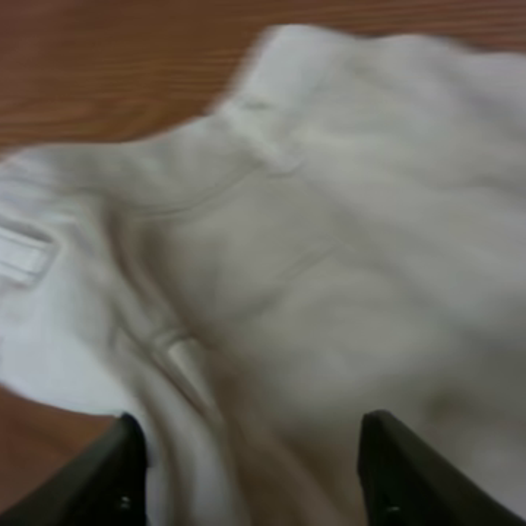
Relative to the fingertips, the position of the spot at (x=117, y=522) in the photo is lower.
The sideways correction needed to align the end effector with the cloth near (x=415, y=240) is 6.2 cm to the right.
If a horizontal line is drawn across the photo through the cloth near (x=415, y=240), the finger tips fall below it.
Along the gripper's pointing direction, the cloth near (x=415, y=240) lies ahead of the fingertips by 10.3 cm.
